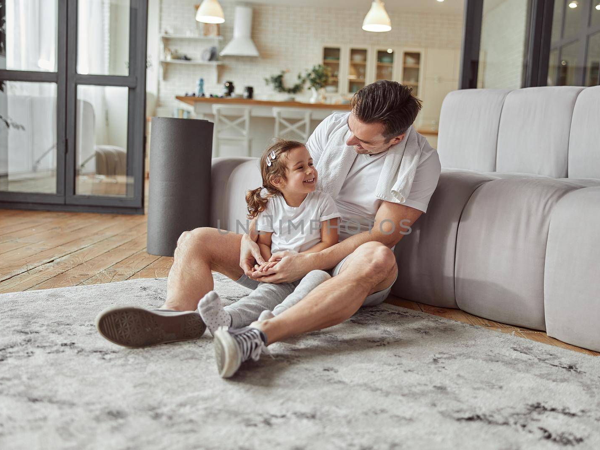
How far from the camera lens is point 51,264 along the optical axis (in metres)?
2.28

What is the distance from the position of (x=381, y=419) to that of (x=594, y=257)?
80 centimetres

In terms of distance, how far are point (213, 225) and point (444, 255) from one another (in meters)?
1.19

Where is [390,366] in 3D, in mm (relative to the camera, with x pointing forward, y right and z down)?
(1268, 206, 323)

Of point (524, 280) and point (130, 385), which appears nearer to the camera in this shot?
point (130, 385)

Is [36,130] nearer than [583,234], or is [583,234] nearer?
[583,234]

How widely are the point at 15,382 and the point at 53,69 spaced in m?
3.18

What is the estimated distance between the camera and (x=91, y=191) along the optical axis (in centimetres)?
394

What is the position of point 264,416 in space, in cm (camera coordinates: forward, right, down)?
(99, -6, 34)

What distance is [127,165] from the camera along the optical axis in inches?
153

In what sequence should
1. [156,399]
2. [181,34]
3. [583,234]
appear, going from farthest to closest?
[181,34]
[583,234]
[156,399]

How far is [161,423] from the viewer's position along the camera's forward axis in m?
0.95

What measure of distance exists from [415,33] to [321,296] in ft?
26.0

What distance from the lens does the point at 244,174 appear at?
2412 millimetres

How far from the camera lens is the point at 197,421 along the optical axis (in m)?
0.96

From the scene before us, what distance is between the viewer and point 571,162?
221 centimetres

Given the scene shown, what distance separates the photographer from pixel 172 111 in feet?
27.7

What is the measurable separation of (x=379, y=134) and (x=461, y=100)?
1.26 metres

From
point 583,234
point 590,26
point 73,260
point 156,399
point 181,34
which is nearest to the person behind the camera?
point 156,399

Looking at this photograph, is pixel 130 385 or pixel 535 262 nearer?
pixel 130 385

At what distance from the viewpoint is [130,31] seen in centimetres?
374

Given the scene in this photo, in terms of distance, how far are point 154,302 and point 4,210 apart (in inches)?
105

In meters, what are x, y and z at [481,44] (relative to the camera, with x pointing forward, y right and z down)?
(3.30, 1.08, -1.08)
